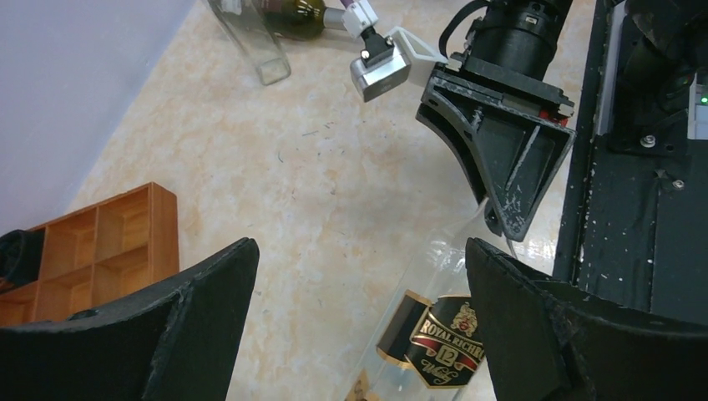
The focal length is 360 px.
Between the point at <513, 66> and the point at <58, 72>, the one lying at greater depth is the point at <58, 72>.
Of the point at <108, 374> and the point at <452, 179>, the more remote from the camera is the point at <452, 179>.
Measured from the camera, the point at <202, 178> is 20.9 inches away.
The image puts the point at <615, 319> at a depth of 2.7 inches.
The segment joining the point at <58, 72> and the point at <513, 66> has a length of 25.5 inches.
